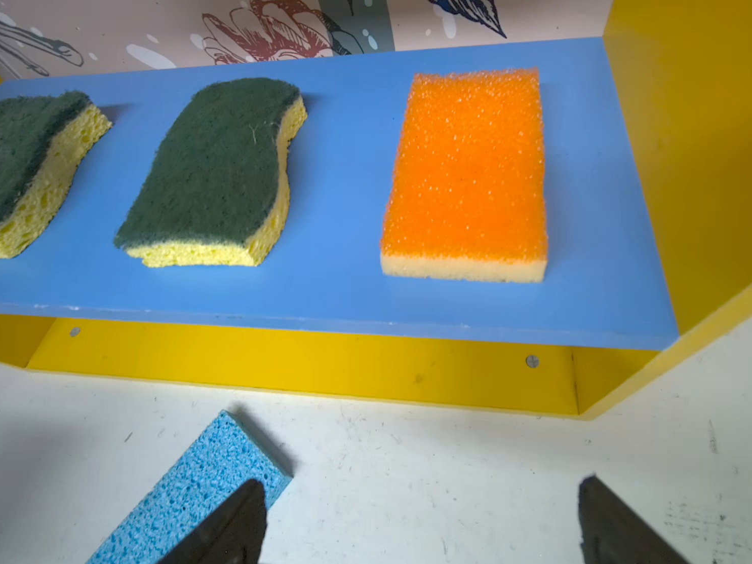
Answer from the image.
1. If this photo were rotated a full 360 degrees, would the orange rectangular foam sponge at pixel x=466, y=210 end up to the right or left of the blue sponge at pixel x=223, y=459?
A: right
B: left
A
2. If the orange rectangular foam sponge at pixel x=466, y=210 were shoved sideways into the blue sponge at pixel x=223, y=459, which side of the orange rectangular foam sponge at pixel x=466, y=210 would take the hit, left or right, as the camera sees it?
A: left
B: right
A
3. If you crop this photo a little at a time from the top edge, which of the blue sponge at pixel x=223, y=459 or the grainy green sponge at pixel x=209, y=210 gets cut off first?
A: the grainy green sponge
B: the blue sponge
A
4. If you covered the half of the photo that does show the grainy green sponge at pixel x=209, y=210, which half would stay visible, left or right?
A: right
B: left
A
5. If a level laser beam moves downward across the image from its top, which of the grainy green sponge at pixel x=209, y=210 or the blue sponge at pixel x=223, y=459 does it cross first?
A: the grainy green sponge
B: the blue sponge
A
